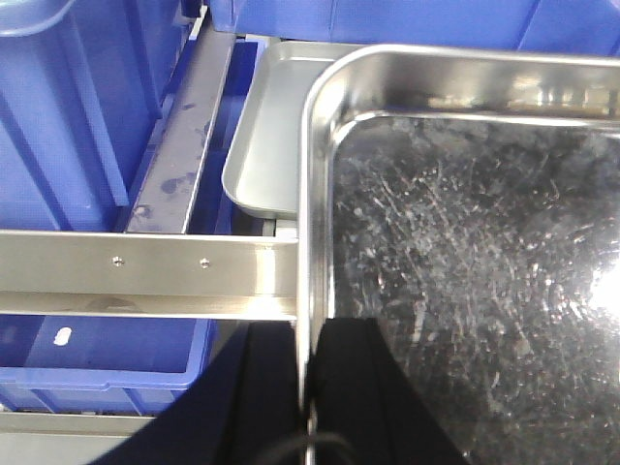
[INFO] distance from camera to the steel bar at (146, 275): 33.4 cm
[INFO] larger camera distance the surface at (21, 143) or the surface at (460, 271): the surface at (21, 143)
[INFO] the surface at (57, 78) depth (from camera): 24.3 cm
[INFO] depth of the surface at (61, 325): 81.8 cm
